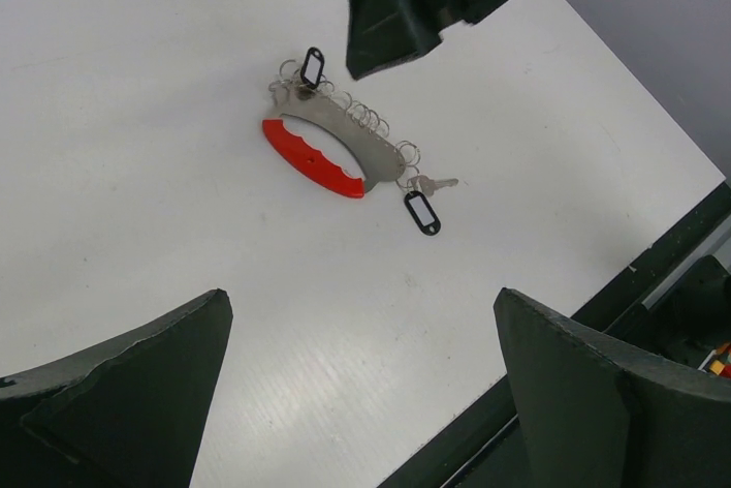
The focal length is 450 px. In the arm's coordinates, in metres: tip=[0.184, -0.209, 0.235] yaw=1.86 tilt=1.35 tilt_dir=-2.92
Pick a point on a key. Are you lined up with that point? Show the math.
Key: pixel (430, 185)
Spot straight below the gripper: (285, 391)
Error right in the image ≈ 0.126 m
Error up in the image ≈ 0.205 m
Image right, in the arm's axes = (cos(yaw), sin(yaw)) = (cos(1.86), sin(1.86)) = (-0.285, 0.958)
Image up, in the arm's axes = (-sin(yaw), cos(yaw)) = (-0.958, -0.285)
Move = error right × image right + error up × image up = 0.126 × (-0.285, 0.958) + 0.205 × (-0.958, -0.285) = (-0.232, 0.062) m
Goal = tip + move = (0.184, -0.209) + (-0.232, 0.062) = (-0.048, -0.147) m
Distance to move = √((-0.232)² + 0.062²) = 0.240 m
Lined up (within 0.02 m)? 0.240 ≥ 0.02, so no
